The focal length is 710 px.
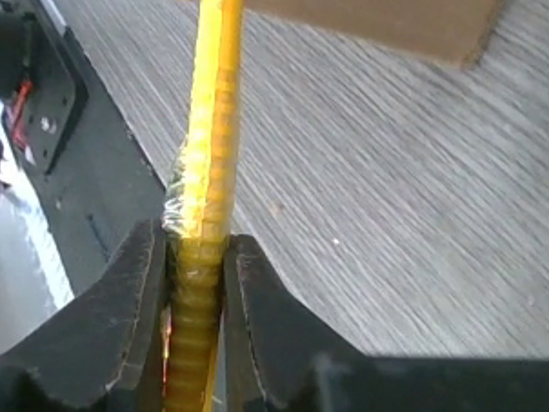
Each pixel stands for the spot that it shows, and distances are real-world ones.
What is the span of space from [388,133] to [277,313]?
15.4 cm

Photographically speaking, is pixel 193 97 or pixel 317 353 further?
pixel 193 97

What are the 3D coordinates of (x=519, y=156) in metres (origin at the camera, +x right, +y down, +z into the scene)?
(0.067, -0.014, 0.204)

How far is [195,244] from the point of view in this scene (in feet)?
0.411

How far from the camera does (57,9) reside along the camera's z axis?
1.580 ft

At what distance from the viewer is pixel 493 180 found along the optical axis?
210mm

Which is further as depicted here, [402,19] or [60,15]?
[60,15]

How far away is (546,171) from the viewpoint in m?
0.197

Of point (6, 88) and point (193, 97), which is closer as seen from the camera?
point (193, 97)

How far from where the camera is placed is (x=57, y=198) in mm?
446

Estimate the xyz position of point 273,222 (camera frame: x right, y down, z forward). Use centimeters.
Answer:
(-0.1, 0.6, 28.4)

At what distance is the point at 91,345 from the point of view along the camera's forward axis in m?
0.083

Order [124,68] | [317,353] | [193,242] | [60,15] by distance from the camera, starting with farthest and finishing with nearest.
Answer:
[60,15] > [124,68] > [193,242] > [317,353]

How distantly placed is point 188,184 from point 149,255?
0.015m

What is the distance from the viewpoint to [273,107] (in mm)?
288

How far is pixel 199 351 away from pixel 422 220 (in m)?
0.123

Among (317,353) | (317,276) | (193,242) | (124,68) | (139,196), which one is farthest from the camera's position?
(124,68)

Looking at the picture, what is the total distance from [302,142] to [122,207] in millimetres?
144

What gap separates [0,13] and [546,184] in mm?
401

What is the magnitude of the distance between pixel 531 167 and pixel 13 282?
0.400 meters

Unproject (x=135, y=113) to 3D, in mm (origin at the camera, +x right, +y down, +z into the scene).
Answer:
(-76, -51, 381)

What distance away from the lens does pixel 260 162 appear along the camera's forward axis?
293mm

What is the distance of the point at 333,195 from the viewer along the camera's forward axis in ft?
0.851
